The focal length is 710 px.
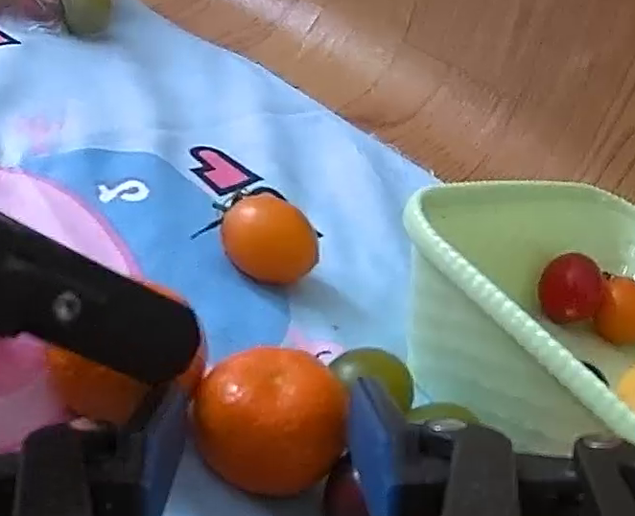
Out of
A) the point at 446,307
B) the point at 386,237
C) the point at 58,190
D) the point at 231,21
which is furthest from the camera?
the point at 231,21

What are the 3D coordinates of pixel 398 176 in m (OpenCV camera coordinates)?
(0.044, -0.044, 0.386)

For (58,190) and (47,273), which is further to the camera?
(58,190)

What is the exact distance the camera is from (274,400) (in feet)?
0.558

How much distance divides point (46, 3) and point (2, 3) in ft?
0.092

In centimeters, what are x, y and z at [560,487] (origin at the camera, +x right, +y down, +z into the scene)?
(3.3, 3.1, 8.8)

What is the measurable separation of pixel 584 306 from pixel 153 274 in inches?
7.07

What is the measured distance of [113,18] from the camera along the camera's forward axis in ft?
1.503

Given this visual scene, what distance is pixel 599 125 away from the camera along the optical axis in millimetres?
397

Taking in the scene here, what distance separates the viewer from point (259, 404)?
16.9 centimetres

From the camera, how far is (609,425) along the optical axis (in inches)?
6.45

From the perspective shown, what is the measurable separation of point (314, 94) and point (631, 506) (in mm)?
416

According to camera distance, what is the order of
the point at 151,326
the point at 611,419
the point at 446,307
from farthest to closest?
the point at 446,307
the point at 611,419
the point at 151,326

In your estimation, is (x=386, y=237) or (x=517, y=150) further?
(x=517, y=150)

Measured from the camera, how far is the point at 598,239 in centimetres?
32.1

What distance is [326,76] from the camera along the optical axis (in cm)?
47.3

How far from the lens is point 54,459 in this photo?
0.083 m

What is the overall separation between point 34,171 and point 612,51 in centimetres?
31.6

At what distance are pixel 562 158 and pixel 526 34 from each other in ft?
0.258

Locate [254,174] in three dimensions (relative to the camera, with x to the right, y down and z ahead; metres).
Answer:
(-0.029, -0.039, 0.329)

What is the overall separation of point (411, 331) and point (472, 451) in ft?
0.481

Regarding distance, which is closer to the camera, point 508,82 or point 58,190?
point 58,190

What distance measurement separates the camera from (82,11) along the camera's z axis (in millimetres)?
409
